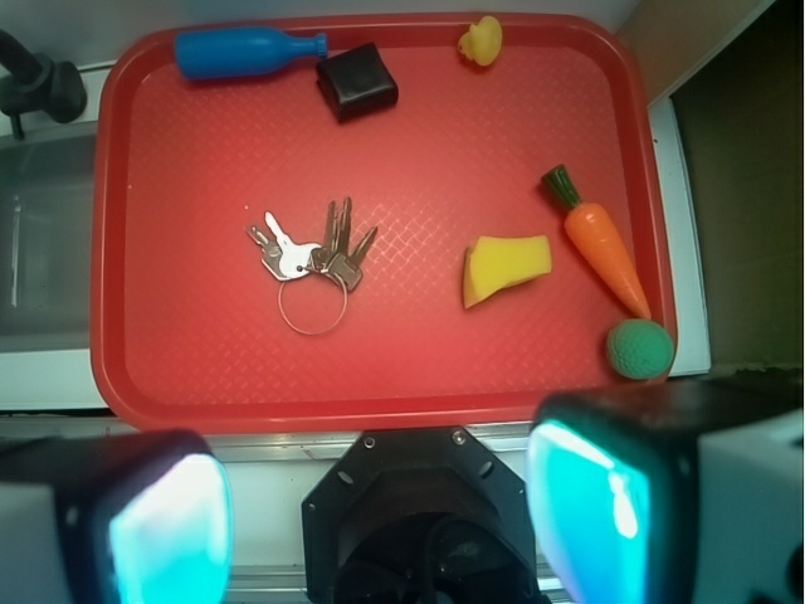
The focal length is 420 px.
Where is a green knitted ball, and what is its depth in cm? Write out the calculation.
Location: (640, 349)
Edge pixels: (606, 349), (673, 349)
Size in the image = 673 − 606 = 67 px
Physical size ≈ 4.1 cm
Distance = focal length × physical size ÷ size in the image = 420 × 4.1 ÷ 67 = 25.7 cm
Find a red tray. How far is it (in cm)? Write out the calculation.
Location: (189, 366)
Edge pixels: (94, 229), (661, 215)
Size in the image = √((661 − 94)² + (229 − 215)²) = 567 px
Physical size ≈ 40.5 cm
Distance = focal length × physical size ÷ size in the image = 420 × 40.5 ÷ 567 = 30.0 cm
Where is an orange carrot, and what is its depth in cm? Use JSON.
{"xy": [601, 249], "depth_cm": 27.6}
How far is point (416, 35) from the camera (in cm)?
30.5
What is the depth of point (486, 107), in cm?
30.7
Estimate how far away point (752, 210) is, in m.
0.255
